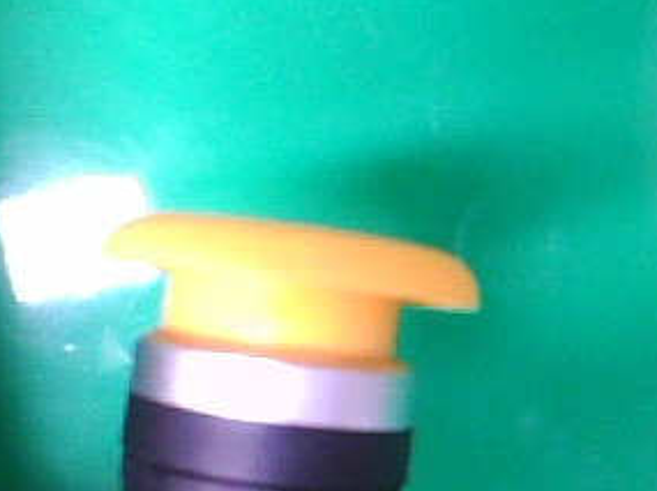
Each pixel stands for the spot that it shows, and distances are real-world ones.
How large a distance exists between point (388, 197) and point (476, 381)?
0.031 metres

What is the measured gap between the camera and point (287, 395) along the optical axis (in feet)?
0.318

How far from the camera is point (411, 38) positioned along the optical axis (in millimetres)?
169

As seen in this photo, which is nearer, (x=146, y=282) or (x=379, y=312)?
(x=379, y=312)

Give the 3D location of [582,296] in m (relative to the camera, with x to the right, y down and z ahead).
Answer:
(0.038, 0.008, 0.173)

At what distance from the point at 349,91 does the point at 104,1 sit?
0.038 meters

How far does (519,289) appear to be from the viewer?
172 mm

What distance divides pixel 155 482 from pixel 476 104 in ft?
0.294

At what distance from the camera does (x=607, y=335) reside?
173mm

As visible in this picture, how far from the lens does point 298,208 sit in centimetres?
17.0

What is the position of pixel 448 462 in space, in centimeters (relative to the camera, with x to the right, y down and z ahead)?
(1.8, 3.3, 17.3)

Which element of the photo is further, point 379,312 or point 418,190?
point 418,190

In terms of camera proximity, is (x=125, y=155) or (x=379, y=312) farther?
(x=125, y=155)

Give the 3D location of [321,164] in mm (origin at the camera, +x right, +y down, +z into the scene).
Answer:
(-1, -12, 170)

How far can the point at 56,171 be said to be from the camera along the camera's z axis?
167 millimetres

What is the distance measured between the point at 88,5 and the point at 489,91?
6.0 cm

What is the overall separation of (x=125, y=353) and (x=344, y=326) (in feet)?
0.249

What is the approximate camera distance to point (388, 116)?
0.556 feet

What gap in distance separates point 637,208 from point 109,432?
0.085m

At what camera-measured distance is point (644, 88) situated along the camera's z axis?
0.171 meters

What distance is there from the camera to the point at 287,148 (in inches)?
6.66
